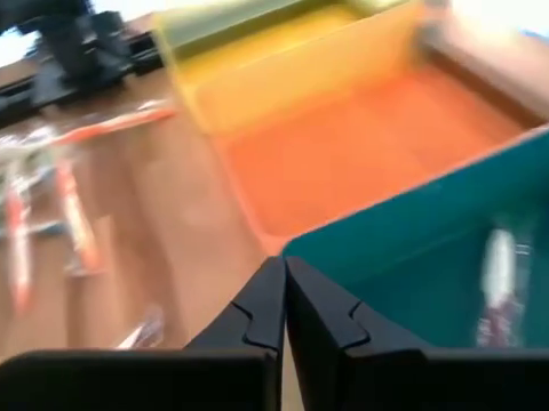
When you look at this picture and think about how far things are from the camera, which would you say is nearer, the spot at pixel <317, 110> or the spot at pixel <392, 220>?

The spot at pixel <392, 220> is in front.

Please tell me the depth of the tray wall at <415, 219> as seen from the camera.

Maybe 238 mm.

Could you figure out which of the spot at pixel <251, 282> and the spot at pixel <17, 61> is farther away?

The spot at pixel <17, 61> is farther.

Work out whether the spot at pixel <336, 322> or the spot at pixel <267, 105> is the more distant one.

The spot at pixel <267, 105> is further.

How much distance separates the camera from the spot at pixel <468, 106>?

About 346 mm.

